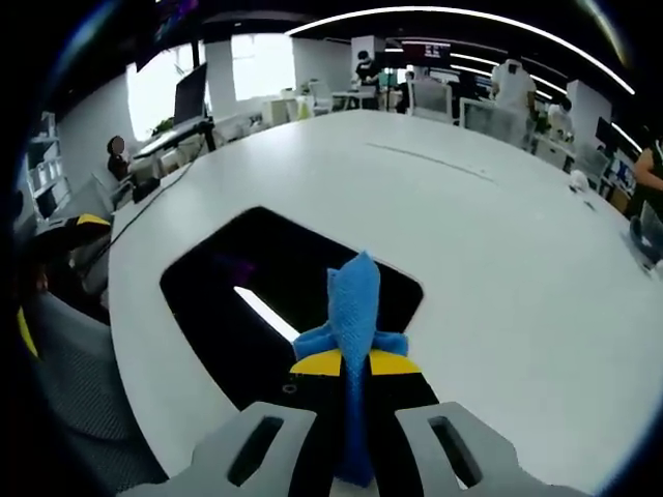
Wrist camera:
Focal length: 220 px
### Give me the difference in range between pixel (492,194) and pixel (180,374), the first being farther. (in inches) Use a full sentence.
The additional distance from the camera to pixel (492,194), beyond pixel (180,374), is 7.1in.

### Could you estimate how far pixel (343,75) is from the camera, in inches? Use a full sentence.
In camera coordinates, pixel (343,75) has a depth of 175.5in.

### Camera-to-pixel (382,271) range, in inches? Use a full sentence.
From the viewpoint of this photo, pixel (382,271) is 7.1in away.

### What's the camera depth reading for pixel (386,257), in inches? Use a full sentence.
The camera is separated from pixel (386,257) by 7.8in.

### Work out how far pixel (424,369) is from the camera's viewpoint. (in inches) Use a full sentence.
The camera is separated from pixel (424,369) by 4.9in.

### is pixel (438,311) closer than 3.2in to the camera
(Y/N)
N

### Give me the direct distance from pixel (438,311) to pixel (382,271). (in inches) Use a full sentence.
From pixel (438,311) to pixel (382,271) it is 2.2in.

